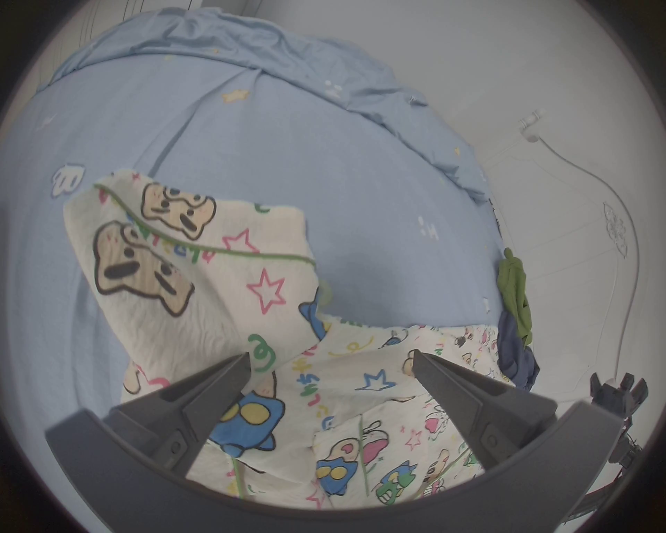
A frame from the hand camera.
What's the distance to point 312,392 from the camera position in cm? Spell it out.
eight centimetres
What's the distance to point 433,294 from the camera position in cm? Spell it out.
twenty centimetres
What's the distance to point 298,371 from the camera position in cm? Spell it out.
eight centimetres
